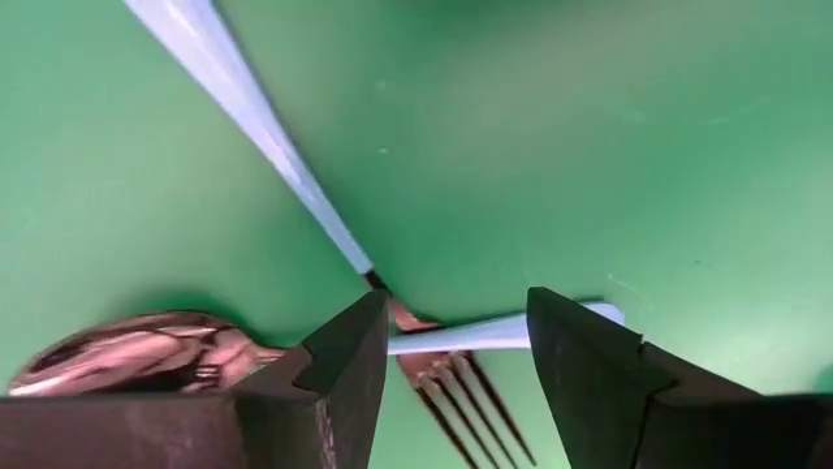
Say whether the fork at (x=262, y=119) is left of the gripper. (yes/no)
Yes

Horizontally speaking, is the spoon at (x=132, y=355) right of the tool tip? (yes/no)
No

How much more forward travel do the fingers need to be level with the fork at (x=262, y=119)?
Approximately 2.3 centimetres

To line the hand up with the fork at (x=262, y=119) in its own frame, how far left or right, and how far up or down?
5.3 centimetres to the left / 4.7 centimetres up

